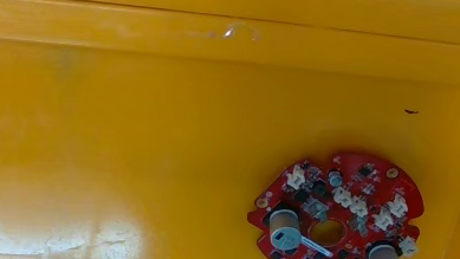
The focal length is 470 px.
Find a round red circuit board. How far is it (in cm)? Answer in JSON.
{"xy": [367, 200], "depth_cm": 24.5}
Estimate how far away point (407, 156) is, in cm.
25.3
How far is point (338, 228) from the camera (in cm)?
26.0
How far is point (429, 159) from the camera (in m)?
0.255
